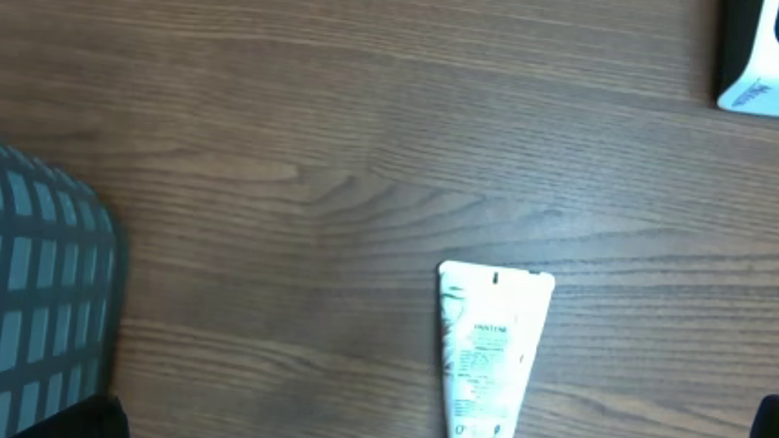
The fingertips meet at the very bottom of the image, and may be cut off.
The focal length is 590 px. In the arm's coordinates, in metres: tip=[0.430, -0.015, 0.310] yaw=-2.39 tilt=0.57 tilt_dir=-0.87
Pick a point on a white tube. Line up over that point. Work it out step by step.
White tube: pixel (493, 298)
Going straight down, the gripper lands at: (411, 319)
Error right in the picture ≈ 0.053 m
Error up in the picture ≈ 0.016 m
Picture right, in the arm's axes = (cos(yaw), sin(yaw)) = (cos(-2.39), sin(-2.39)) = (-0.731, -0.683)
Picture up, in the arm's axes = (-sin(yaw), cos(yaw)) = (0.683, -0.731)
Move = error right × picture right + error up × picture up = 0.053 × (-0.731, -0.683) + 0.016 × (0.683, -0.731) = (-0.028, -0.048) m
Goal = tip + move = (0.430, -0.015) + (-0.028, -0.048) = (0.402, -0.063) m
Distance to move = √((-0.028)² + (-0.048)²) = 0.056 m
Lined up before the move (within 0.02 m)? 0.056 ≥ 0.02, so no
